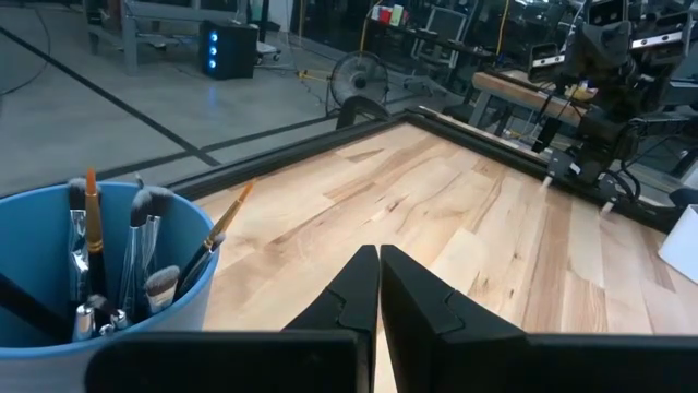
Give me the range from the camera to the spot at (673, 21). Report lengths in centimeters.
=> 42.9 cm
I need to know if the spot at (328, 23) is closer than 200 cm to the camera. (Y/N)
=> N
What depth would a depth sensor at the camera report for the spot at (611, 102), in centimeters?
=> 56.1 cm
